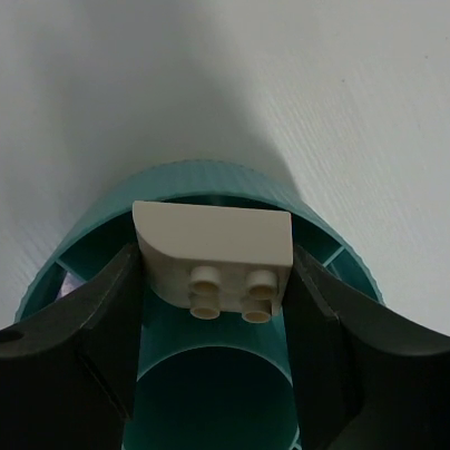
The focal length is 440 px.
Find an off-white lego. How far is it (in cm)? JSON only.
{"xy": [213, 260], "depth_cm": 12.3}
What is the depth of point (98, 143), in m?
0.235
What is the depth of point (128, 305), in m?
0.107
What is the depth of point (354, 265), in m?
0.167
